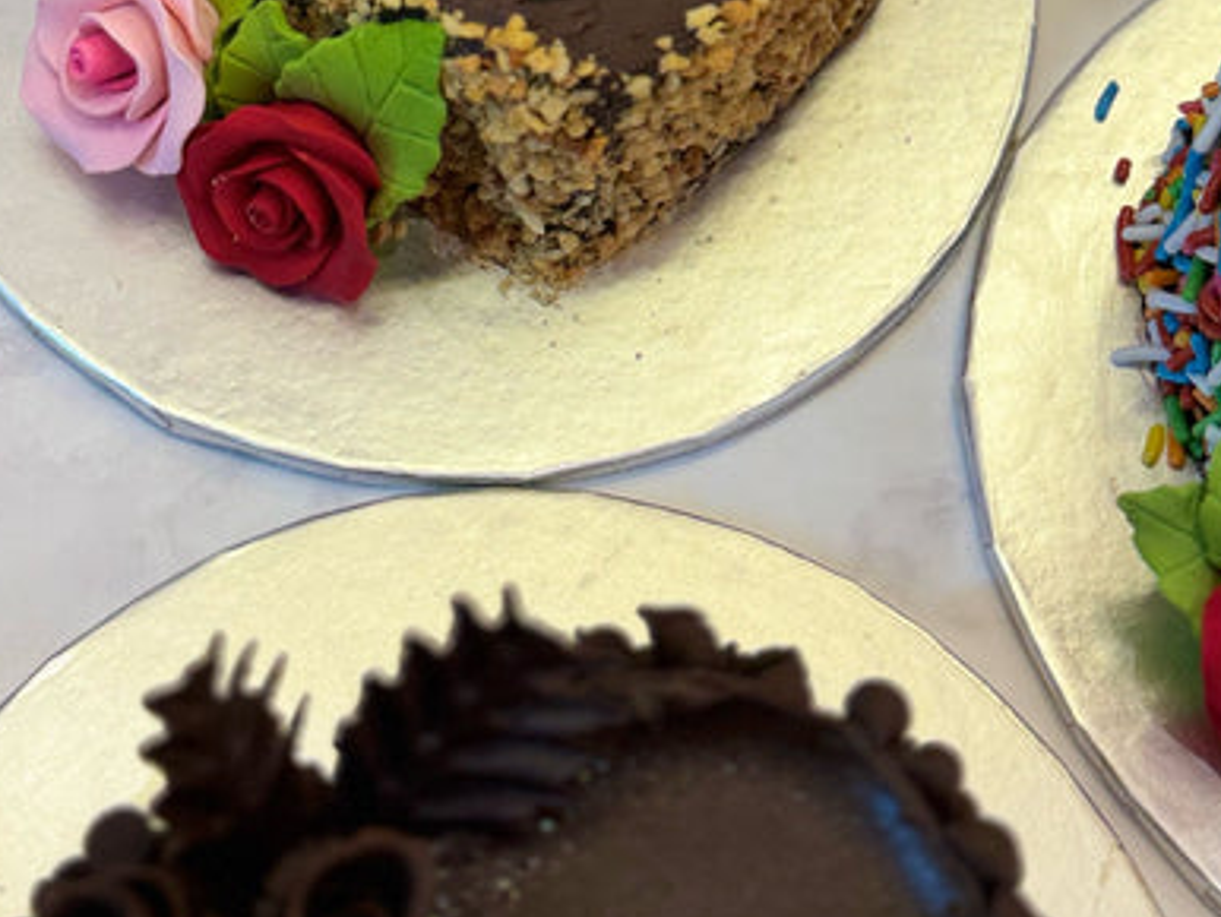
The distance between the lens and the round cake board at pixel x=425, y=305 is 712 millimetres.
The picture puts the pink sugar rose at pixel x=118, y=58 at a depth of 703 millimetres.
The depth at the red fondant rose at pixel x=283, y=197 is 691 millimetres.
